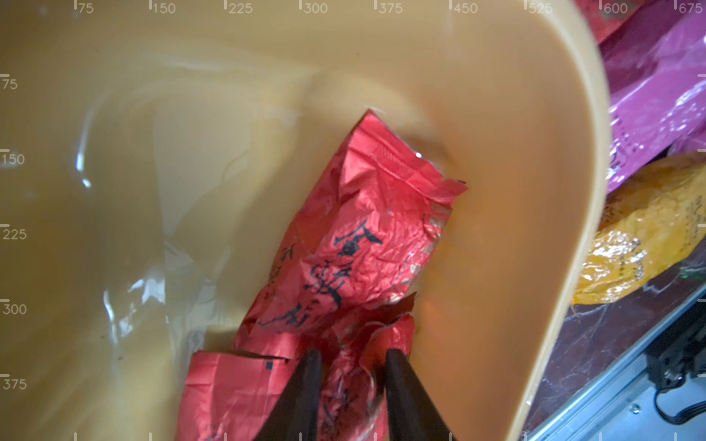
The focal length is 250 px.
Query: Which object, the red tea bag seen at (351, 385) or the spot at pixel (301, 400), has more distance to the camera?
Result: the red tea bag seen at (351, 385)
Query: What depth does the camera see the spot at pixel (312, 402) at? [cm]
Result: about 7.4 centimeters
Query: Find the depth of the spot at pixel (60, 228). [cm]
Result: about 8.9 centimeters
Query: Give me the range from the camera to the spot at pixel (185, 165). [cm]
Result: about 9.3 centimeters
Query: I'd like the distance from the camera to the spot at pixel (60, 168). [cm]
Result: about 8.5 centimeters
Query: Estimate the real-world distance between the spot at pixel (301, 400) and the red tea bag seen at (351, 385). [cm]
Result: about 2.6 centimeters
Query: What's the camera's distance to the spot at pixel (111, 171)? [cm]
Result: about 8.9 centimeters
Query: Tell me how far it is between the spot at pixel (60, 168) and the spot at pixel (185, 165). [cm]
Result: about 3.9 centimeters
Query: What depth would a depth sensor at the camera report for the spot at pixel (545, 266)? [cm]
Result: about 7.9 centimeters
